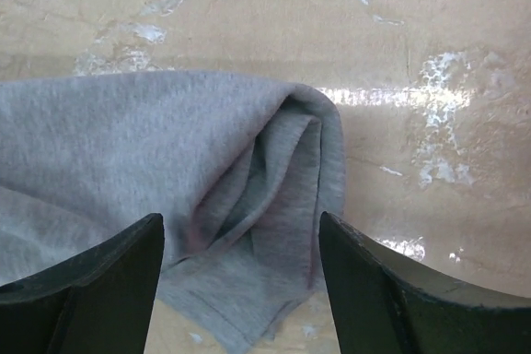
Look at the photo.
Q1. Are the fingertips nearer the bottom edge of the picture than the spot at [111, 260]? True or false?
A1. false

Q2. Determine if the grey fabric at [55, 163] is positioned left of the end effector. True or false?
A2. true

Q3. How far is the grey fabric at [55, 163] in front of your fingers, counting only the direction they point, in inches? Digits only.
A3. 1.8

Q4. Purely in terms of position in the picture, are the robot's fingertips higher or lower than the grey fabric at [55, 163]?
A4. lower

